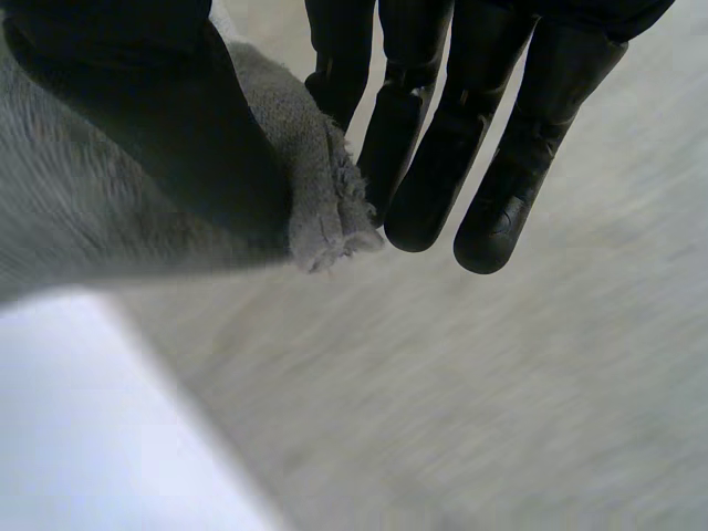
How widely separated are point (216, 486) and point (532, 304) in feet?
1.542

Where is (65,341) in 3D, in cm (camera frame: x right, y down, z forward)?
(-38.1, 10.6, 57.9)

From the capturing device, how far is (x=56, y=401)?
1.574 ft

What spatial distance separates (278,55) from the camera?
69.4cm

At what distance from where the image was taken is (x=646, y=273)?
53.8 cm

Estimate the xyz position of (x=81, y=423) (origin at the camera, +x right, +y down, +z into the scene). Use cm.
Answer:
(-30.1, 18.1, 48.3)

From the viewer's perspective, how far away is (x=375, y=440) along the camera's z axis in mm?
546

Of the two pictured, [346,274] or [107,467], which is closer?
[107,467]

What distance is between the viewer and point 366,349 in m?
0.572

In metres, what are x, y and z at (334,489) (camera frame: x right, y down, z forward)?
(-0.019, 0.284, 0.540)

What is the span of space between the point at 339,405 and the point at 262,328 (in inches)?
5.78

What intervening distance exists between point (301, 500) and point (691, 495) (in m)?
0.448

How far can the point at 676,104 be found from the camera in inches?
22.62

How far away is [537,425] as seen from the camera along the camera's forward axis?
0.521m

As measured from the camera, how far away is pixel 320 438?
0.556 meters

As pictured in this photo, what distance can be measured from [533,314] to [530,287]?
0.116 ft

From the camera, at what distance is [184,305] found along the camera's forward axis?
62.5cm

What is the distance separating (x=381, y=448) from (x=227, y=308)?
0.918ft

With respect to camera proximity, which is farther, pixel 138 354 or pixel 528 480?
pixel 138 354

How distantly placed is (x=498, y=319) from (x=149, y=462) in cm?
46.4
